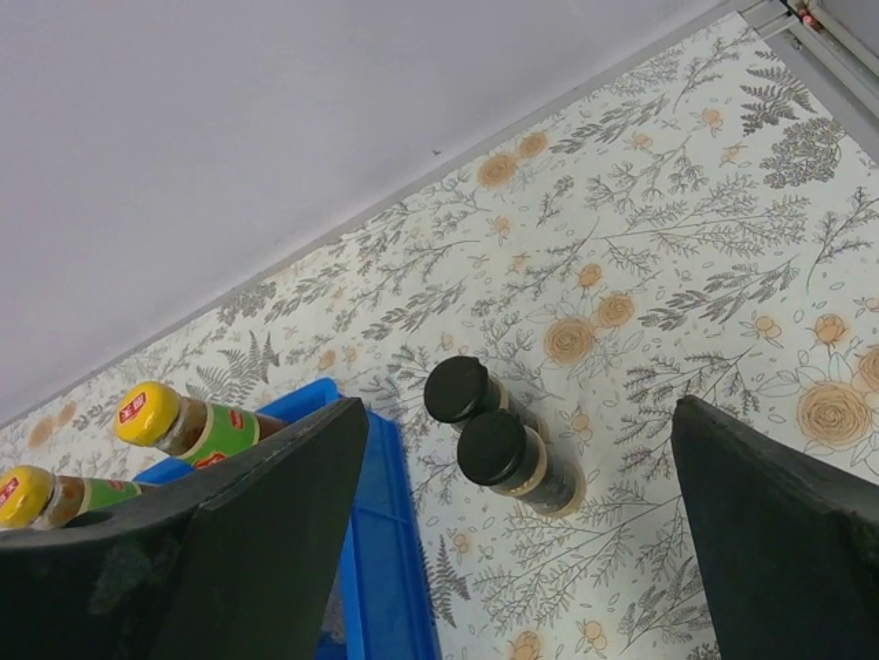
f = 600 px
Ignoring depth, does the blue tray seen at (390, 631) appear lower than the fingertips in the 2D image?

Yes

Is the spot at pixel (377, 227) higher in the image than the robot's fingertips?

Yes

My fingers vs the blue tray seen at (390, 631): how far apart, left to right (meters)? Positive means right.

-0.075

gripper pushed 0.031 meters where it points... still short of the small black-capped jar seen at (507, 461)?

Yes

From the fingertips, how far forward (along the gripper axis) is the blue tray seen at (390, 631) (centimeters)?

0.8

